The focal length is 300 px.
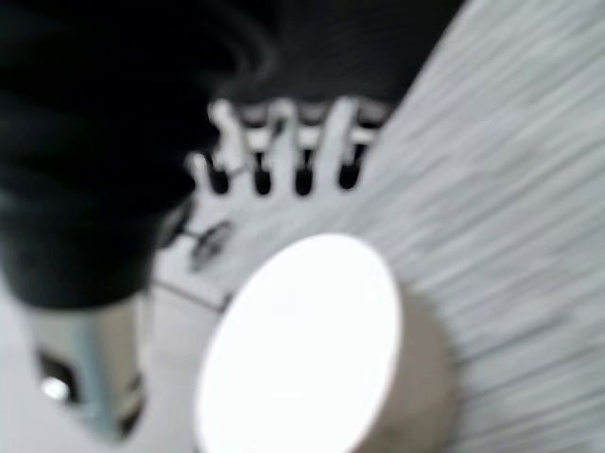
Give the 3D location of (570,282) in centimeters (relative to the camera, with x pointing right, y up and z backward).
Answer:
(21.2, -3.1, -22.3)

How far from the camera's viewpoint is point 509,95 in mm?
296

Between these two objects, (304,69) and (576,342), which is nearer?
(304,69)

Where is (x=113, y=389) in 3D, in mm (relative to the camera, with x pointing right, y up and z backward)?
(-68, -58, -116)

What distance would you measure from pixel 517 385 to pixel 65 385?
11.18 inches

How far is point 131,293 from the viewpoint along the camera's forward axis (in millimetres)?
95

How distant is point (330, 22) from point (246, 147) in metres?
0.07

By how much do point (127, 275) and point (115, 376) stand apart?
5.1 cm

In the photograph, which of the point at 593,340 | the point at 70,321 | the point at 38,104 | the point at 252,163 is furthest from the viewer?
the point at 593,340

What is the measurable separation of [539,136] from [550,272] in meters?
0.12

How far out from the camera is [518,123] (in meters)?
0.28

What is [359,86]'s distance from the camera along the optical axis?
0.07 meters

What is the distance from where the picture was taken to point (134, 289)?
0.10 metres

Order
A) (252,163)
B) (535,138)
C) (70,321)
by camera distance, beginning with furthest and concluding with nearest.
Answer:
(535,138)
(252,163)
(70,321)

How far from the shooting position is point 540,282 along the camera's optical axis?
235mm

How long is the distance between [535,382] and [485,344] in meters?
0.04

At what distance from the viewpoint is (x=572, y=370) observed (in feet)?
0.68

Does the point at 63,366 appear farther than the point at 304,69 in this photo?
Yes

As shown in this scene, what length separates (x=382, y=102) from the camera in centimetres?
8.2

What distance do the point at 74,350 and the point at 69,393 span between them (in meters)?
0.03

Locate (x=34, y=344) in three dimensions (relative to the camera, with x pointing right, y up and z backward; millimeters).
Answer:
(-83, -34, -98)

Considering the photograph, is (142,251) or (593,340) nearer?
(142,251)

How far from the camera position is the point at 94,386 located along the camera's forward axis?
11.2 cm
